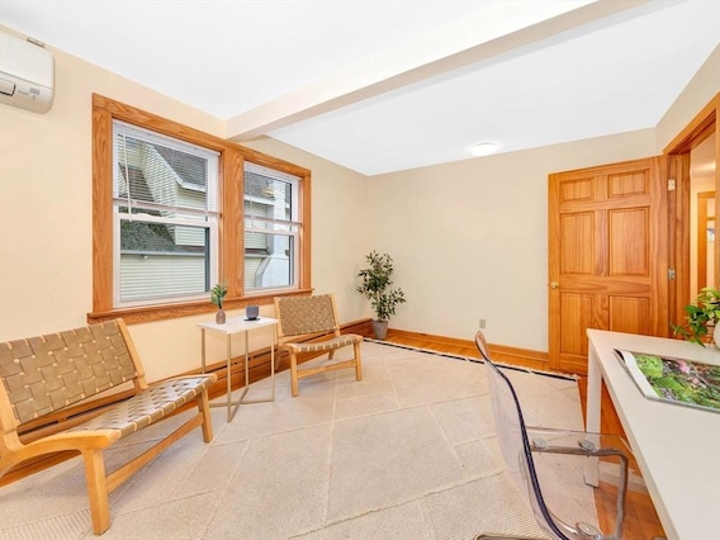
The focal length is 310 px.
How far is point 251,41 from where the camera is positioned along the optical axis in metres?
1.80

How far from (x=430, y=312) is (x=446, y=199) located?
154 centimetres

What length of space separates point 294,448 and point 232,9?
247cm

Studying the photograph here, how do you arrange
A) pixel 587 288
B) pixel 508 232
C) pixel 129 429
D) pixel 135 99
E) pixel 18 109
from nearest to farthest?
pixel 129 429, pixel 18 109, pixel 135 99, pixel 587 288, pixel 508 232

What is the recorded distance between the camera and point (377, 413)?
231cm

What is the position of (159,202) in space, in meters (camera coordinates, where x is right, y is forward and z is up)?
(-1.58, 2.43, 0.53)

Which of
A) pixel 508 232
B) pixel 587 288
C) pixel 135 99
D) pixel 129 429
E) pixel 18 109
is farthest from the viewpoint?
pixel 508 232

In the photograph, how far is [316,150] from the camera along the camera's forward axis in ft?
11.9

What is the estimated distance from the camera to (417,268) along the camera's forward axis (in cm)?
437

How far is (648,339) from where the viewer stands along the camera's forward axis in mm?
1634

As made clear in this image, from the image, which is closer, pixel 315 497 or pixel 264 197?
pixel 315 497

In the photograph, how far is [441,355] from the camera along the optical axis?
143 inches

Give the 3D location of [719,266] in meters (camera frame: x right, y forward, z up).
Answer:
(2.14, 1.84, 0.02)

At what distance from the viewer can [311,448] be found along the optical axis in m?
1.90

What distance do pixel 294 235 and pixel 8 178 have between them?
225 cm

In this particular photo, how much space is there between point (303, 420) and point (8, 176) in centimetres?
227

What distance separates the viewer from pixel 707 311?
1.42m

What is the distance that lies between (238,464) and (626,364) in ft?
6.46

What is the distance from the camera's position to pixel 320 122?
288 centimetres

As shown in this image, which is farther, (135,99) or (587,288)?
(587,288)

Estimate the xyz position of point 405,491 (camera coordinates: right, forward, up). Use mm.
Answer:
(225, 1548, -1111)

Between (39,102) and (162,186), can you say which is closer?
(39,102)

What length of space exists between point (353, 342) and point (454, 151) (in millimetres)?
2519
